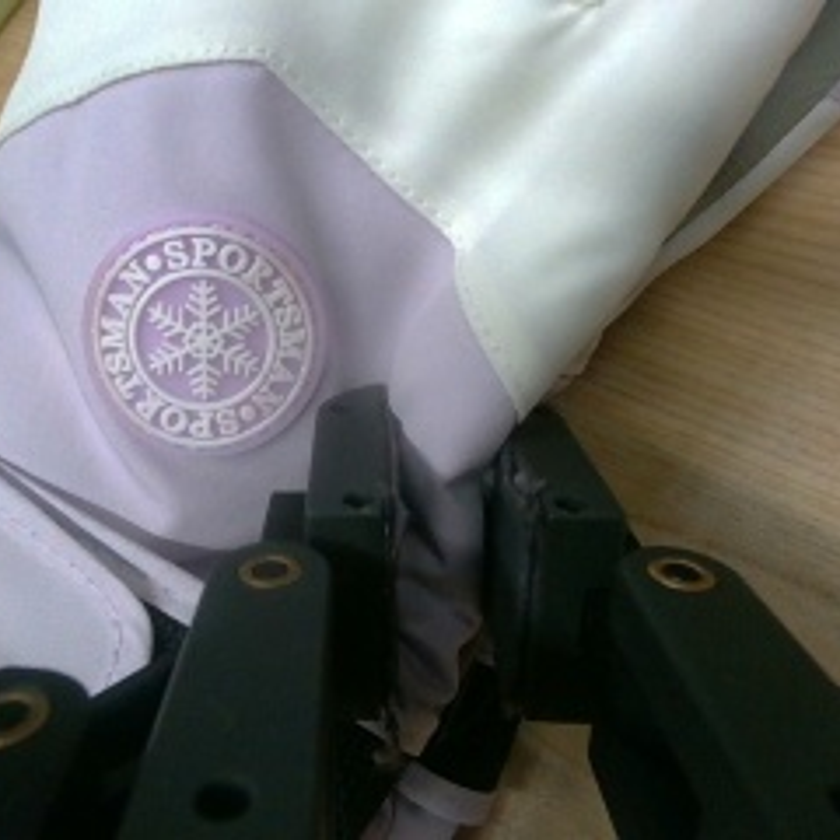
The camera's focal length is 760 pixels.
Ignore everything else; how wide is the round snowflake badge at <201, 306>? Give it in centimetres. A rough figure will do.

3 centimetres

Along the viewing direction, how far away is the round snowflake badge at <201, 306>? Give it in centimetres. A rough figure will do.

9 centimetres

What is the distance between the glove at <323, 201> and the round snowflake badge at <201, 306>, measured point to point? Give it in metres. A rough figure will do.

0.02 metres

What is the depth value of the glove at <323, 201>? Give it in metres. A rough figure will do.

0.09 metres

